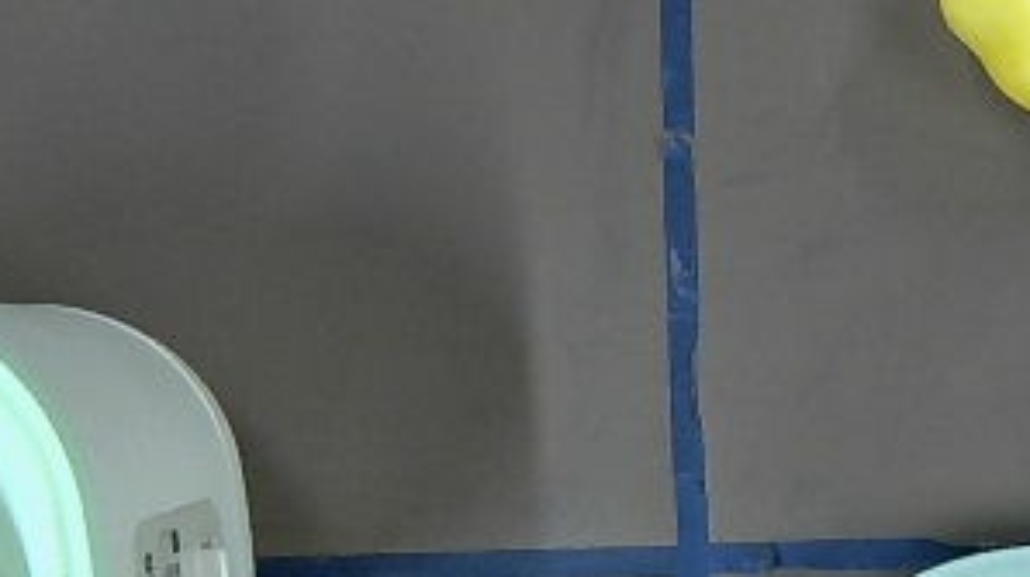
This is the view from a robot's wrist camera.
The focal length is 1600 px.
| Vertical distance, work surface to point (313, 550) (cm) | 0 |
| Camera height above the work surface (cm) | 50 |
